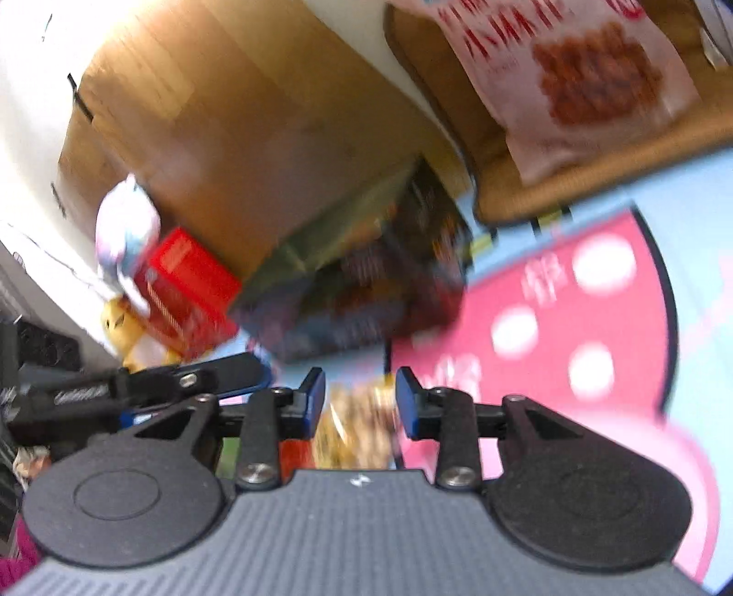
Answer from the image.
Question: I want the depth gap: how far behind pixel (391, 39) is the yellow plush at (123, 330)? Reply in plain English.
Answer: Taking pixel (391, 39) as the reference, the yellow plush at (123, 330) is farther away by 287 millimeters.

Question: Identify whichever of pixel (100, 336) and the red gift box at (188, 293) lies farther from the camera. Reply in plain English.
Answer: From the camera's viewpoint, the farther of pixel (100, 336) and the red gift box at (188, 293) is pixel (100, 336).

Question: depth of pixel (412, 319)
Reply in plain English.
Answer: The distance from the camera to pixel (412, 319) is 218 millimeters.

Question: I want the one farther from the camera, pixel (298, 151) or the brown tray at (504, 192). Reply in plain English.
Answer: Of the pair pixel (298, 151) and the brown tray at (504, 192), the one farther out is pixel (298, 151).

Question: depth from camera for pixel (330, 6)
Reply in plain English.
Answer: The range from the camera to pixel (330, 6) is 241 millimeters.

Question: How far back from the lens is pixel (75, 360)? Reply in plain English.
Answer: The estimated depth of pixel (75, 360) from the camera is 169 millimeters.

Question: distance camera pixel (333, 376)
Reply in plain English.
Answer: The camera is separated from pixel (333, 376) by 273 millimeters.

